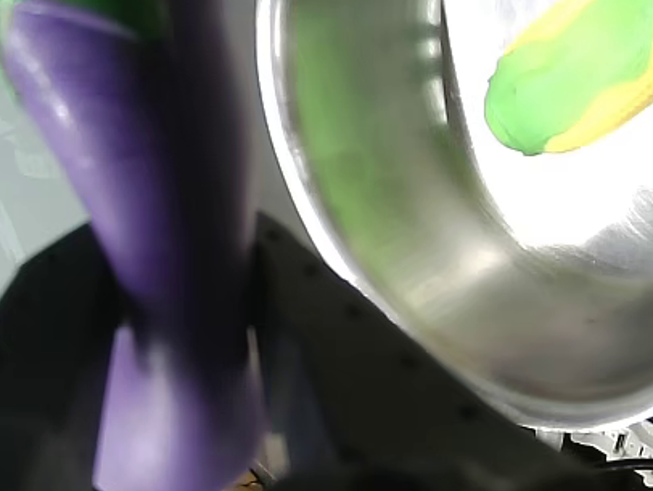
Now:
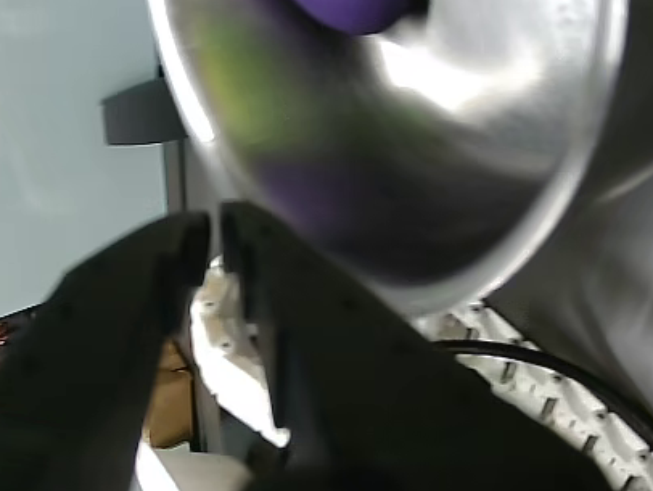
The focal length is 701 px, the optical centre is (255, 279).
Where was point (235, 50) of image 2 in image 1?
[365, 202]
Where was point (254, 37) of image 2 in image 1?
[379, 187]
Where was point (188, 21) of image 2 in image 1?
[321, 179]
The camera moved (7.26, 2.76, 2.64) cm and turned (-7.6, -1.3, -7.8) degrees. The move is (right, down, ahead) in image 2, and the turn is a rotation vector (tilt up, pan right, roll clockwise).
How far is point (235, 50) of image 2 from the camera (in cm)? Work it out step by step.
In image 1: (365, 202)
Lens distortion: too large to triangulate
Depth by eye ≈ 28.0 cm
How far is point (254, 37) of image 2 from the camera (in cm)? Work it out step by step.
In image 1: (379, 187)
Lens distortion: too large to triangulate
Depth by eye ≈ 28.1 cm
